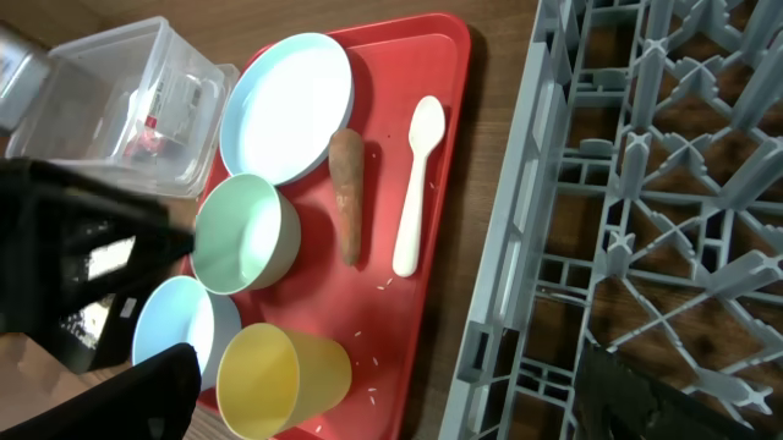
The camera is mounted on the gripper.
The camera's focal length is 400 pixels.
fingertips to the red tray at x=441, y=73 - right: 4.7 centimeters, up: 4.1 centimeters and forward: 32.1 centimeters
